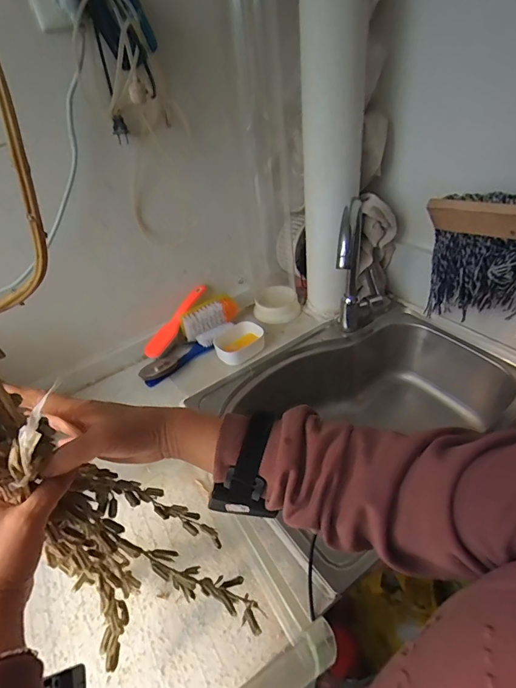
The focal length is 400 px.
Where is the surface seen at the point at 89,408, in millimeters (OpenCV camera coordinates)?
(-152, 58, 362)

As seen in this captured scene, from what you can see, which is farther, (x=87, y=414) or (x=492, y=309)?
(x=492, y=309)

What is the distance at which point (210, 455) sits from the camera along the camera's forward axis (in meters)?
0.370

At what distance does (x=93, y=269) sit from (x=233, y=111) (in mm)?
377

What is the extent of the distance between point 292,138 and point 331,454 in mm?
669

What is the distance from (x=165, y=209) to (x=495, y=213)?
544mm

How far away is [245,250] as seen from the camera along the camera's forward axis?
897 millimetres

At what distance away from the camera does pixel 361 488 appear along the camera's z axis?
1.041ft

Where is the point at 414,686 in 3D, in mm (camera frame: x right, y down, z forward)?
(102, 224, 262)

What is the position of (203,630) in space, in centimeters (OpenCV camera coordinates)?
(-6.6, 34.2, 48.0)

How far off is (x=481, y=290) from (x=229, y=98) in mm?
535

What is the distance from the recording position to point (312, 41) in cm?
59.7

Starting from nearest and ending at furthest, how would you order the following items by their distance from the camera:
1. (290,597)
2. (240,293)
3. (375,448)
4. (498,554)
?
(498,554), (375,448), (290,597), (240,293)

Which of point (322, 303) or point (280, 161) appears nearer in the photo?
point (280, 161)

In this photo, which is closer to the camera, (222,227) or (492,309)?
(492,309)

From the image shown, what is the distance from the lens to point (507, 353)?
2.503 feet

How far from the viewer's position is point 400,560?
33.5cm

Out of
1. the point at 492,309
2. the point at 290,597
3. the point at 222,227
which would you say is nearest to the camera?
the point at 290,597

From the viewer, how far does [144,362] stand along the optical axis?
0.857 meters

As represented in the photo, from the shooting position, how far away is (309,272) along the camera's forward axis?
0.895 m

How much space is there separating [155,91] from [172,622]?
0.743 m

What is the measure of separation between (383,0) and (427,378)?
27.20 inches

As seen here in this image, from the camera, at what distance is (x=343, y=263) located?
60.0 centimetres
